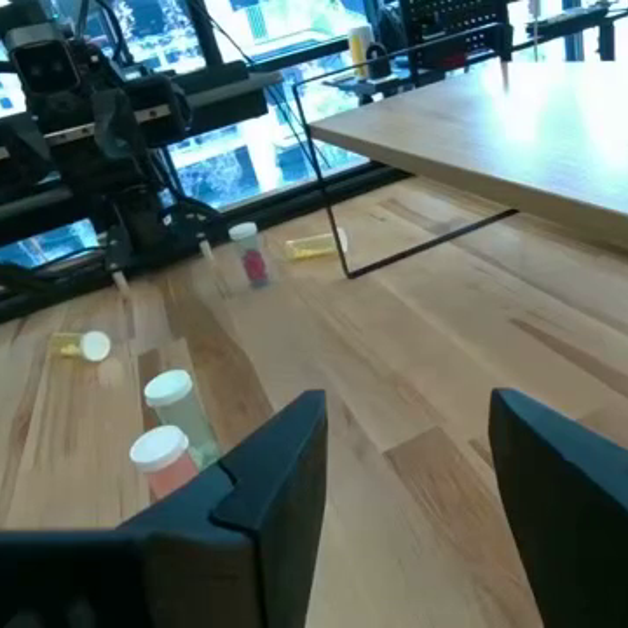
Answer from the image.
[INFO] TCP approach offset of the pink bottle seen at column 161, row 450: 5.3 in
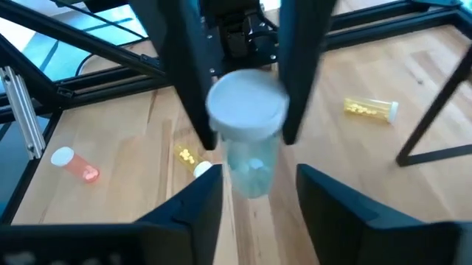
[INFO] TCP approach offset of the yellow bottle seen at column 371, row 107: 9.0 in
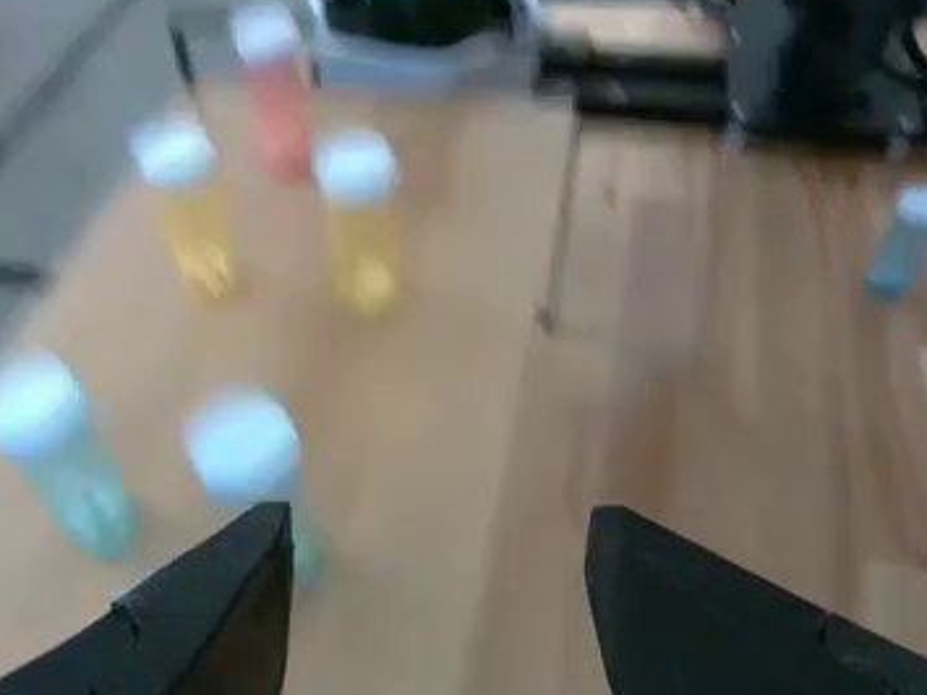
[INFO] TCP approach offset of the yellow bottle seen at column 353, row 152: 7.7 in
